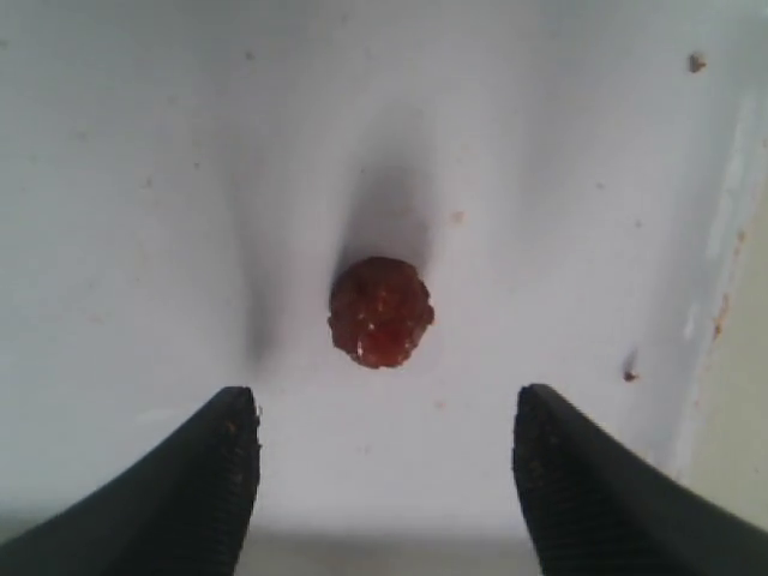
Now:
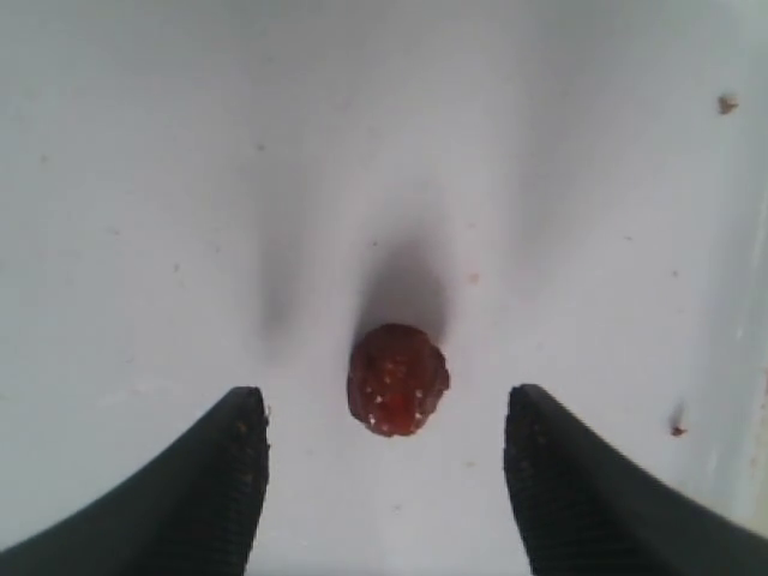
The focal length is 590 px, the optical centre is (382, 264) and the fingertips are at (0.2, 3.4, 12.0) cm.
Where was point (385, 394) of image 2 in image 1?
[375, 323]
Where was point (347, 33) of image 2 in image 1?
out of view
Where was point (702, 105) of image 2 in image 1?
[675, 62]
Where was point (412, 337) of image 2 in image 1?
[399, 269]
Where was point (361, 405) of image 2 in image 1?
[348, 334]
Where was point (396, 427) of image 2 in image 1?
[383, 359]
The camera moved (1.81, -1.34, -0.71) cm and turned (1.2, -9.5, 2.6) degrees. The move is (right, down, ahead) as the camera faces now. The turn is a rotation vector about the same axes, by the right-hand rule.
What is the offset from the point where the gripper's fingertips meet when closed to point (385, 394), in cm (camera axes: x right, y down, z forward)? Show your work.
Same point in image 1: (375, 323)
Lens distortion: small
With the camera's turn undone = (375, 323) rotated by (-1.2, 9.5, -2.6) degrees = (477, 334)
Parallax in x = 477 - 385 = 92 px
Pixels from centre = 477 - 382 = 95 px
Depth = (focal length * move right - pixels from centre * move ahead) / parallax = (590 * 1.81 - 95 * (-0.71)) / 92 = (1067.9 - (-67.45)) / 92 = 1135.35 / 92 = 12.3 cm
Right of the camera = (x - centre x) * depth / focal length = (385 - 382) * 12.3 / 590 = 0.1 cm
Down from the camera = (y - centre y) * depth / focal length = (394 - 264) * 12.3 / 590 = 2.7 cm
Offset = (right, down, depth) - fingertips = (0.1, 2.7, 12.3) - (0.2, 3.4, 12.0) = (-0.1, -0.7, 0.3) cm
Between the fingers? maybe
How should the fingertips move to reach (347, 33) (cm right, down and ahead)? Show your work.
Same point in image 1: out of view, so can't triangulate
Estimated depth ~ 13.2 cm
Right of the camera = (x - centre x) * depth / focal length = (347 - 382) * 13.2 / 590 = -0.8 cm
Down from the camera = (y - centre y) * depth / focal length = (33 - 264) * 13.2 / 590 = -5.2 cm
Offset = (right, down, depth) - fingertips = (-0.8, -5.2, 13.2) - (0.2, 3.4, 12.0) = (-1.0, -8.6, 1.2) cm
Between the fingers? no
